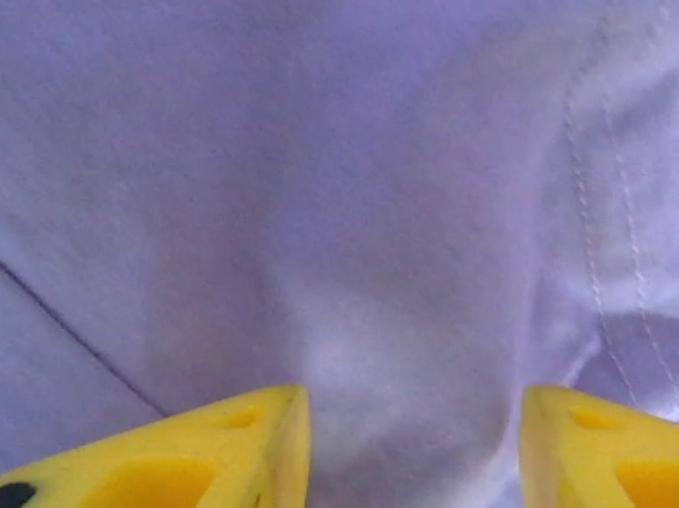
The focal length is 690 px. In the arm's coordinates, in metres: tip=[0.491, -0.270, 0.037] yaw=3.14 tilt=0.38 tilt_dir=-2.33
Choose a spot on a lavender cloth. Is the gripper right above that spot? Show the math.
Lavender cloth: at (427, 82)
Spot straight below the gripper: (409, 365)
Error right in the picture ≈ 0.003 m
Error up in the picture ≈ 0.040 m
Picture right, in the arm's axes = (cos(yaw), sin(yaw)) = (cos(3.14), sin(3.14)) = (-1.000, 0.002)
Picture up, in the arm's axes = (-sin(yaw), cos(yaw)) = (-0.002, -1.000)
Move = error right × picture right + error up × picture up = 0.003 × (-1.000, 0.002) + 0.040 × (-0.002, -1.000) = (-0.003, -0.040) m
Goal = tip + move = (0.491, -0.270) + (-0.003, -0.040) = (0.488, -0.310) m
Distance to move = √((-0.003)² + (-0.040)²) = 0.040 m
Lined up (within 0.02 m)? 0.040 ≥ 0.02, so no
